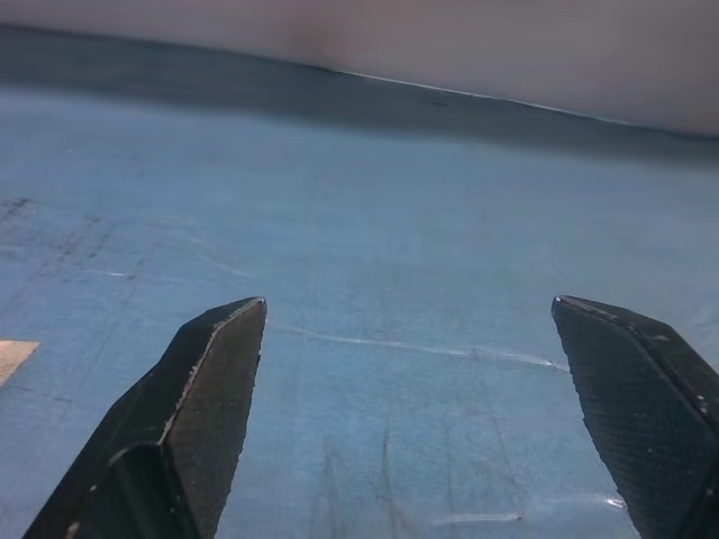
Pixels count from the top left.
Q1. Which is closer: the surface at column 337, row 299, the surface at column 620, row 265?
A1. the surface at column 337, row 299

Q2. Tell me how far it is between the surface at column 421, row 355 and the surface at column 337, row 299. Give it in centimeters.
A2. about 5.3 cm

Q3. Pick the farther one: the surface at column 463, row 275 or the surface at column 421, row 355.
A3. the surface at column 463, row 275

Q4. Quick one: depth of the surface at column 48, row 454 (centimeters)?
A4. about 14.7 cm

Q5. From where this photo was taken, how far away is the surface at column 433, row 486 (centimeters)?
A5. about 15.6 cm

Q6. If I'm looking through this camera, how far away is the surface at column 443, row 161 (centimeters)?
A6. about 39.0 cm

